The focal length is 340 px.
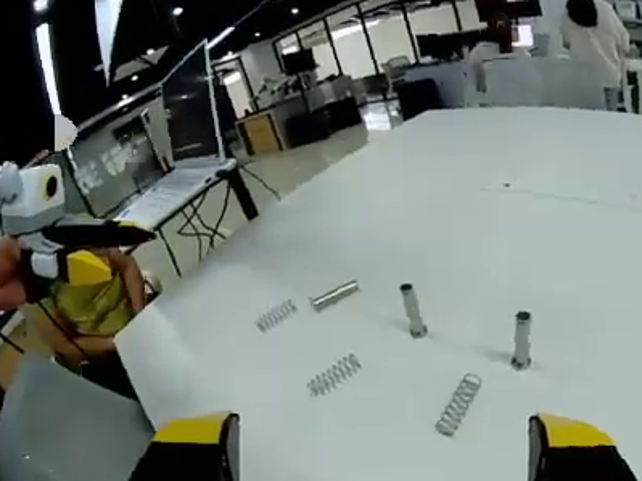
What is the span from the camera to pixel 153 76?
16.741 feet

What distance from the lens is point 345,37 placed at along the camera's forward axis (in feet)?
17.357

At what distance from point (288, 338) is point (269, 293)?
0.108m

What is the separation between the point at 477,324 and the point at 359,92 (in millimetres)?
5672

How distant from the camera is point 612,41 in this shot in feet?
4.303

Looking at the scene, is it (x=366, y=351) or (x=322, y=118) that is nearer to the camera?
(x=366, y=351)

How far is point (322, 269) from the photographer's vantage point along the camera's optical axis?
47.3 centimetres

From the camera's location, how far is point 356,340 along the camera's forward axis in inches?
13.16

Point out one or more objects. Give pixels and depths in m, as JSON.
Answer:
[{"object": "spring", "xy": [459, 404], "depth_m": 0.228}]

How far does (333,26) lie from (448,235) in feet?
20.130

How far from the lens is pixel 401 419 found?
23.8cm

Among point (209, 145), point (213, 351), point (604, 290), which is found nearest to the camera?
point (604, 290)

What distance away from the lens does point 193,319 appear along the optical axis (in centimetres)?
49.0

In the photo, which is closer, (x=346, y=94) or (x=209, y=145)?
(x=209, y=145)

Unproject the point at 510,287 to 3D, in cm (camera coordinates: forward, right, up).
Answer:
(31.1, 19.5, -4.6)

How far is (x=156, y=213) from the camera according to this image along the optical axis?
22.82 inches

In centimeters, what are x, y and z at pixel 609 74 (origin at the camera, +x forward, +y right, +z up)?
(144.9, 180.5, 118.7)

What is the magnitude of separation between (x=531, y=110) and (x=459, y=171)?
0.531 meters
